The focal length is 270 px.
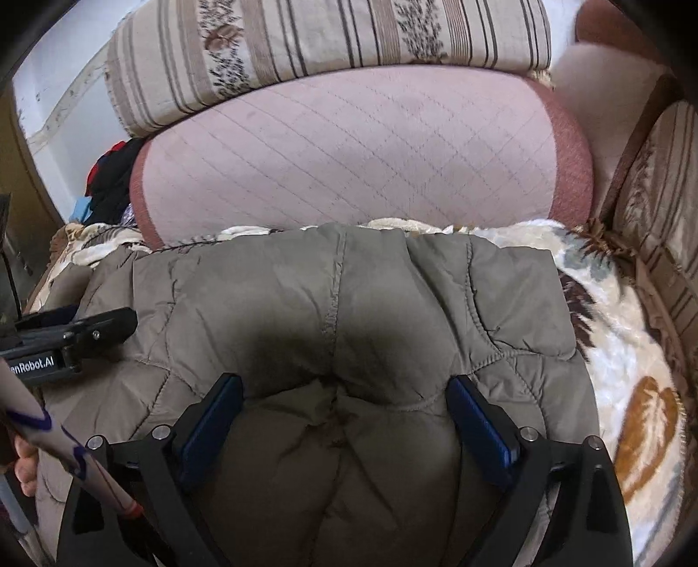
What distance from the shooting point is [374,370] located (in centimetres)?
11.3

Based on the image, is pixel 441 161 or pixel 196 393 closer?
pixel 196 393

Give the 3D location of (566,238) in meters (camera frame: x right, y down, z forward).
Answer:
(0.285, -0.080, 0.251)

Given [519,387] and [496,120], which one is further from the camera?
[496,120]

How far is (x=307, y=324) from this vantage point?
11.8cm

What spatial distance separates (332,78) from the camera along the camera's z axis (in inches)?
10.23

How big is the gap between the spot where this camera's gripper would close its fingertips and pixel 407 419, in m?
0.039

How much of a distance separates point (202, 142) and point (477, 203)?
0.383 m

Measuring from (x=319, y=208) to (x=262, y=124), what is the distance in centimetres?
14.1

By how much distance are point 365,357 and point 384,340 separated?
1.1cm

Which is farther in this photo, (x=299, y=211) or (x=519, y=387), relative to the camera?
(x=299, y=211)

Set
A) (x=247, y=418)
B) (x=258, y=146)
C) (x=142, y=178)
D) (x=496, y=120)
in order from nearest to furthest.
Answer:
(x=247, y=418), (x=496, y=120), (x=258, y=146), (x=142, y=178)

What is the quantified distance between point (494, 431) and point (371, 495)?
0.168ft

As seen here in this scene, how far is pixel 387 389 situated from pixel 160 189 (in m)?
0.443

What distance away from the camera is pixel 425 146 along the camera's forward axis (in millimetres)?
257

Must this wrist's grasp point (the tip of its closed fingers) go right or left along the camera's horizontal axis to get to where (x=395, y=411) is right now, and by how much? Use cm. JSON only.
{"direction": "right", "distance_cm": 2.1}

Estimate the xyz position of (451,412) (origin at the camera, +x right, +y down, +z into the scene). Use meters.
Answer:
(0.045, 0.046, 0.099)

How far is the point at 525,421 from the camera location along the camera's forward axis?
0.295 feet

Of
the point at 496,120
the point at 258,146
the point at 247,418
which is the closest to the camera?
the point at 247,418

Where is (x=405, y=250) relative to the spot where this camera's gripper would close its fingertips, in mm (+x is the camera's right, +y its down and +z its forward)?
(30, -62, 5)

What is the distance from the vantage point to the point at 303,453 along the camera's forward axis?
0.095 m

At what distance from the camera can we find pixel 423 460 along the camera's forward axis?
0.284 feet

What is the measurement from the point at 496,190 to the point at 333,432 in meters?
0.314

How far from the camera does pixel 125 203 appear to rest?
1.403ft

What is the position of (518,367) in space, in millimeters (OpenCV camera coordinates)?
(84, 32, 107)

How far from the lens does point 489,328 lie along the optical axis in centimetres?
11.6

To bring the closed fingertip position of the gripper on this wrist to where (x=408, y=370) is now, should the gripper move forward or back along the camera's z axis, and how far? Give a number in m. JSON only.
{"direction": "back", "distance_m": 0.020}
